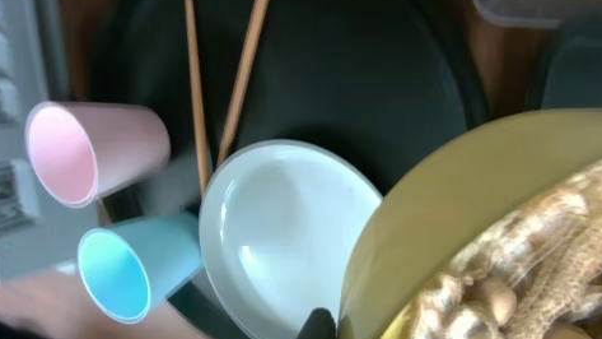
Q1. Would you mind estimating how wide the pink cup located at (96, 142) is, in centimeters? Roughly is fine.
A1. 7 cm

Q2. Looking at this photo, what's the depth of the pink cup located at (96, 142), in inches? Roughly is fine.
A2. 12 in

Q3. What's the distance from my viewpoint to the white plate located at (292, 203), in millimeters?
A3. 331 mm

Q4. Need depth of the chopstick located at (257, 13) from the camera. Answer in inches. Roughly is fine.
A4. 12 in

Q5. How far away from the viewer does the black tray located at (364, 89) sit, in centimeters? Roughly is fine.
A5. 28 cm

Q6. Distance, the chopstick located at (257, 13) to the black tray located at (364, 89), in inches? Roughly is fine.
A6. 4 in

